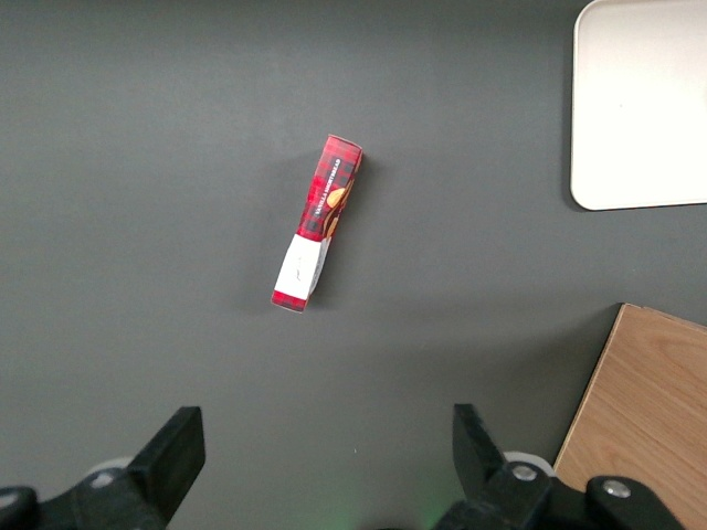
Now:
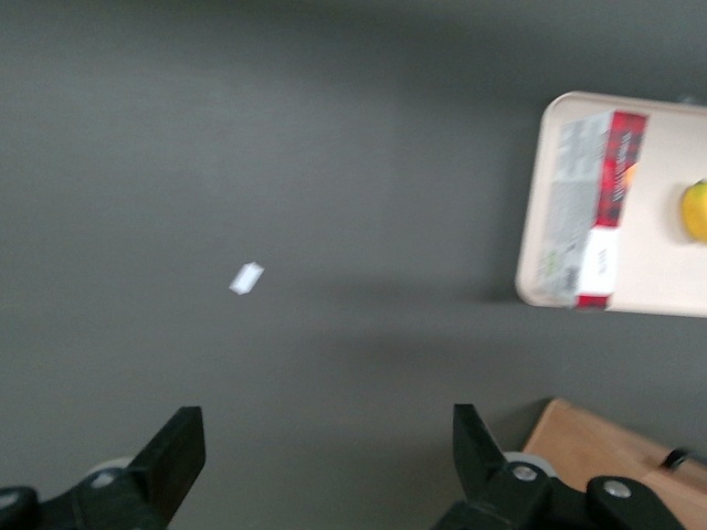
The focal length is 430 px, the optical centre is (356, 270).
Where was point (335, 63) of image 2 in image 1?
[372, 16]
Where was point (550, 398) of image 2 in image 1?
[620, 303]
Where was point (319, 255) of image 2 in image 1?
[382, 192]
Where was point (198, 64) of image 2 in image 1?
[256, 40]
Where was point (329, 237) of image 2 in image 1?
[389, 174]
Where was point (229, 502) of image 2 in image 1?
[331, 428]
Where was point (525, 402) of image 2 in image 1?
[596, 307]
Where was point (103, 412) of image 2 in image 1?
[216, 356]
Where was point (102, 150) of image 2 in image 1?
[188, 129]
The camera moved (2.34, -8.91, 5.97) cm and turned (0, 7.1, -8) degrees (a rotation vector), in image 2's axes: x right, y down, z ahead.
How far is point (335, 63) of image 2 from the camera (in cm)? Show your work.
Same point in image 1: (372, 16)
Lens distortion: small
Corrected for the turn = (372, 16) rotated by (0, -7.1, 8) degrees = (354, 17)
Parallax in y = 17 - 63 = -46 px
Pixels from centre = 17 - 270 = -253 px
Depth = (focal length * move down - pixels from centre * move ahead) / parallax = (430 * (-8.91) - (-253) * 5.97) / (-46) = (-3831.3 - (-1510.41)) / (-46) = -2320.89 / (-46) = 50.5 cm
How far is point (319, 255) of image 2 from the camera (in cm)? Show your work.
Same point in image 1: (382, 192)
Lens distortion: small
Corrected for the turn = (382, 192) rotated by (0, -7.1, 8) degrees = (339, 193)
Parallax in y = 193 - 255 = -62 px
Pixels from centre = 193 - 270 = -77 px
Depth = (focal length * move down - pixels from centre * move ahead) / parallax = (430 * (-8.91) - (-77) * 5.97) / (-62) = (-3831.3 - (-459.69)) / (-62) = -3371.61 / (-62) = 54.4 cm
